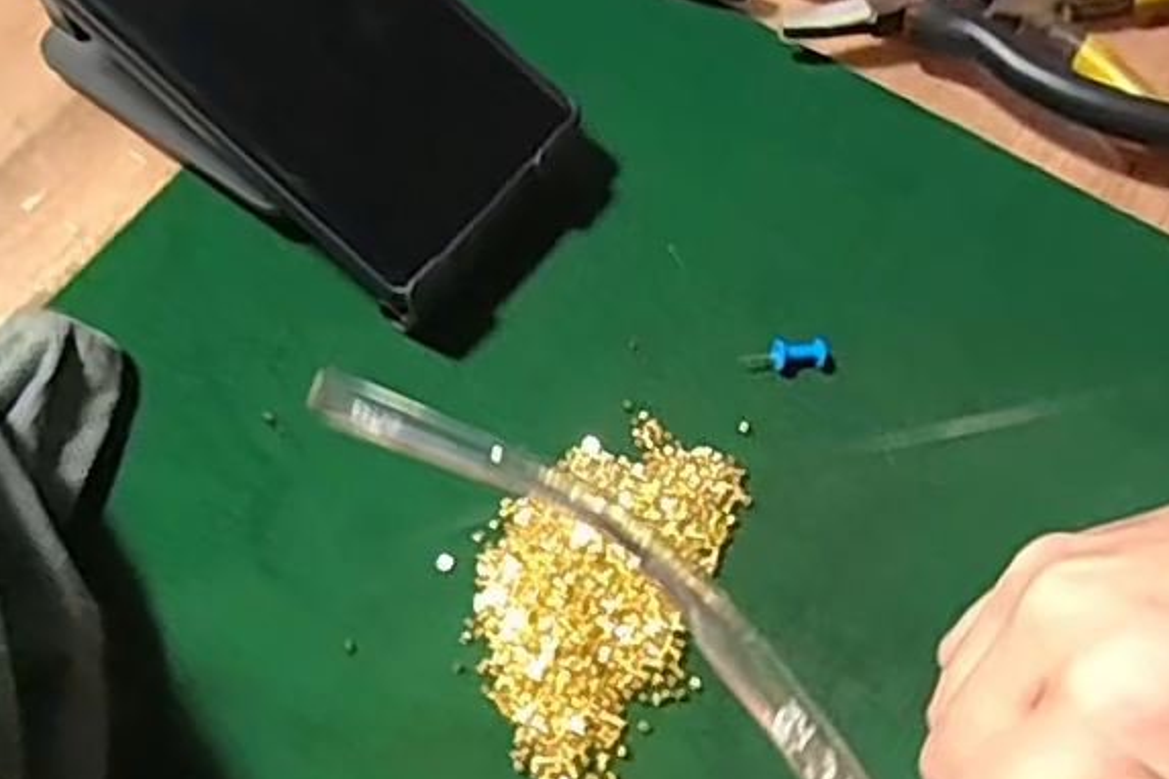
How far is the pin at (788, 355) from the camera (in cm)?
30.3
